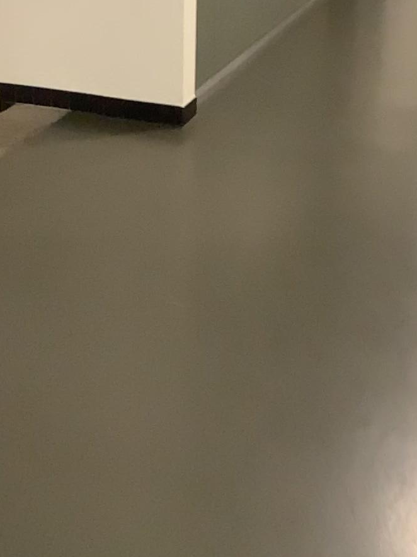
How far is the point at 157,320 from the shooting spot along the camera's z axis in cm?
297

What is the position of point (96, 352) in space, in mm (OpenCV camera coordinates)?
(-308, 202, 2801)

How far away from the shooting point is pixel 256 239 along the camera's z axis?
347cm

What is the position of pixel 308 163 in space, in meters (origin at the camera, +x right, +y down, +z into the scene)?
(0.41, -0.47, 4.10)

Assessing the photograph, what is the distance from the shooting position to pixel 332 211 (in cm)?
368

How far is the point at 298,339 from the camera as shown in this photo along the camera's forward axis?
2.90m

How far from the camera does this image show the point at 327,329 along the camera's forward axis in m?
2.95

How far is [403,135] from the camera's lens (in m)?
4.41

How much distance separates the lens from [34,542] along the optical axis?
2152 mm

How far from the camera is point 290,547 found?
2166 millimetres

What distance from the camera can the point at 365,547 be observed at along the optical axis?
2.17m

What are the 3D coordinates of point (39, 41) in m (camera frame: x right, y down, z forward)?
(-0.80, -1.11, 4.62)
